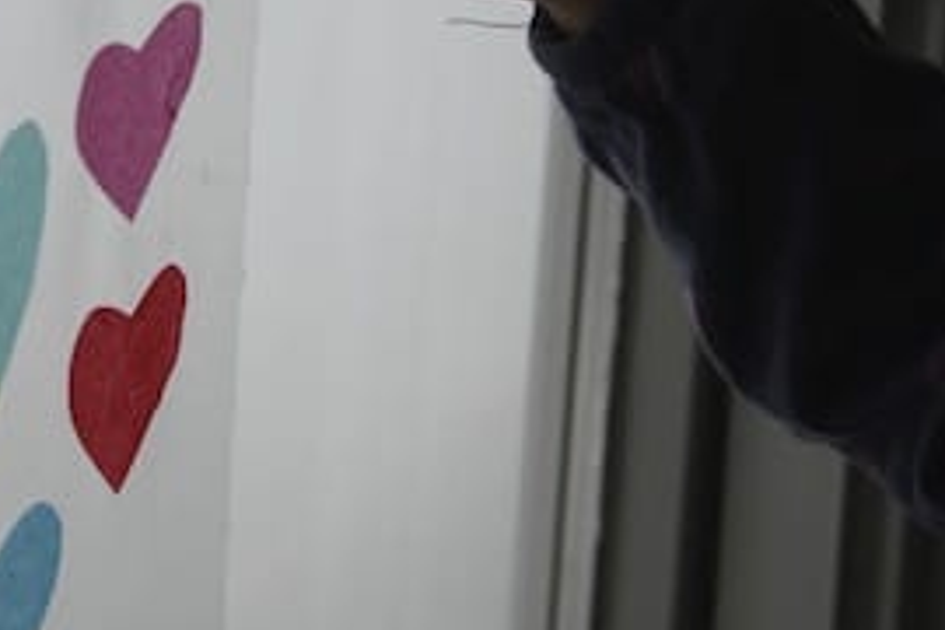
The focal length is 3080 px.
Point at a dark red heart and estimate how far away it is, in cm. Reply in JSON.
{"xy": [127, 372], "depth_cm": 91.3}
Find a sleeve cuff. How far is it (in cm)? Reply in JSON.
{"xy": [635, 1], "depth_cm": 88.6}
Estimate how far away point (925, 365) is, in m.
0.915
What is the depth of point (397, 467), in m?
1.118
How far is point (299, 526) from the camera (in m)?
1.086
